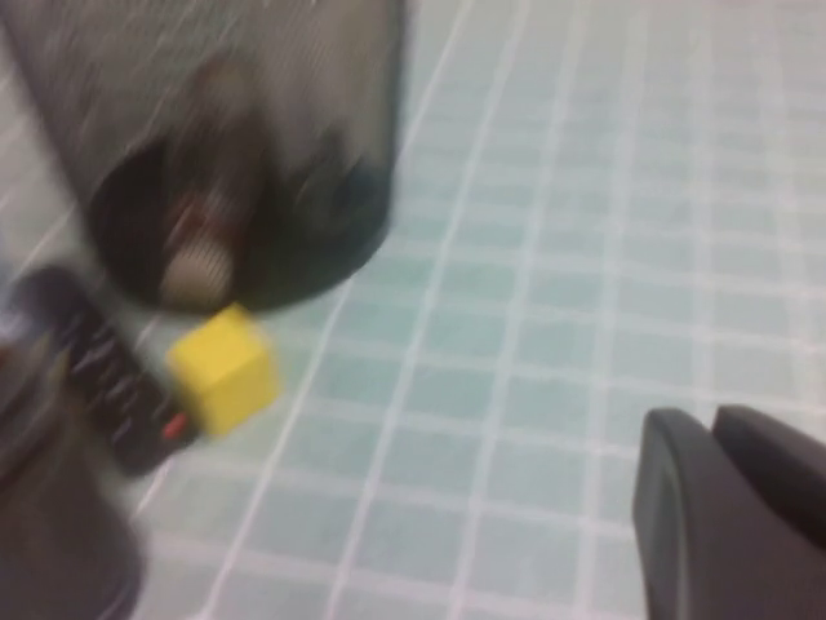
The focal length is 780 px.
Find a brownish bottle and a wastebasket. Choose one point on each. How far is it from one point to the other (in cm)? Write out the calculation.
Brownish bottle: at (205, 227), depth ~ 38.5 cm
Wastebasket: at (260, 141), depth ~ 35.5 cm
Difference in the image plane ~ 4.8 cm
Depth difference = 38.5 - 35.5 = 3.0 cm
Straight-line distance = sqrt(difference in the image plane**2 + depth difference**2) = sqrt(4.8**2 + 3.0**2) = 5.7 cm
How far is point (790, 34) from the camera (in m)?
0.628
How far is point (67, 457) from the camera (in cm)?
25.3
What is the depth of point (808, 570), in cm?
7.4
